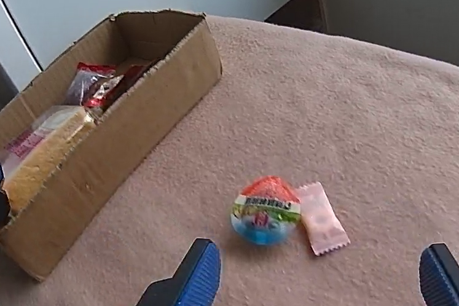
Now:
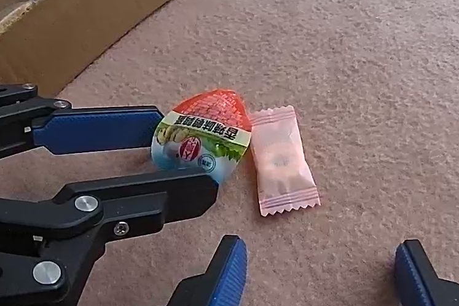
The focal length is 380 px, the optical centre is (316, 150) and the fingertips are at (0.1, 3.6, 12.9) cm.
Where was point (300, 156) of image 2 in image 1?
[331, 214]
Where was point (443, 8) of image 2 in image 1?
[410, 94]
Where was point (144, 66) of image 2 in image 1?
[196, 160]
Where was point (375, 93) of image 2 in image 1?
[372, 166]
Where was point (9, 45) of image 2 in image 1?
[86, 149]
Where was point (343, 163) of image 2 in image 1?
[360, 215]
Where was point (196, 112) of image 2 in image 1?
[258, 194]
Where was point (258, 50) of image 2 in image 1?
[285, 143]
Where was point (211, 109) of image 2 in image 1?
[268, 191]
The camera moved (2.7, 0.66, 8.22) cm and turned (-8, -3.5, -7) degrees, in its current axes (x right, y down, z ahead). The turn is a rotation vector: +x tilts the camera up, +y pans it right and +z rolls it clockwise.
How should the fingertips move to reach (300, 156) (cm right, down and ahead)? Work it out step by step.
Match in image 1: (331, 214)
Lens distortion: small
With the camera's turn undone = (331, 214) rotated by (8, 3.5, 7) degrees = (349, 163)
Parallax in x = 349 - 300 = 49 px
Pixels from centre = 349 - 316 = 33 px
Depth = (focal length · move right - pixels from centre · move ahead) / parallax = (380 · 2.7 - 33 · 8.22) / 49 = (1026 - 271.26) / 49 = 754.74 / 49 = 15.4 cm
Right of the camera = (x - centre x) · depth / focal length = (300 - 316) · 15.4 / 380 = -0.6 cm
Down from the camera = (y - centre y) · depth / focal length = (156 - 150) · 15.4 / 380 = 0.2 cm
Offset = (right, down, depth) - fingertips = (-0.6, 0.2, 15.4) - (0.1, 3.6, 12.9) = (-0.7, -3.4, 2.5) cm
Between the fingers? no
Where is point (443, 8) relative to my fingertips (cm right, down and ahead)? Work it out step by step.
Match in image 1: (410, 94)
Lens distortion: too large to triangulate
Depth ≈ 19.6 cm
Right of the camera ≈ 7.2 cm
Down from the camera ≈ -8.0 cm
Offset = (right, down, depth) - fingertips = (7.2, -8.0, 19.6) - (0.1, 3.6, 12.9) = (7.1, -11.6, 6.7) cm
Between the fingers? no
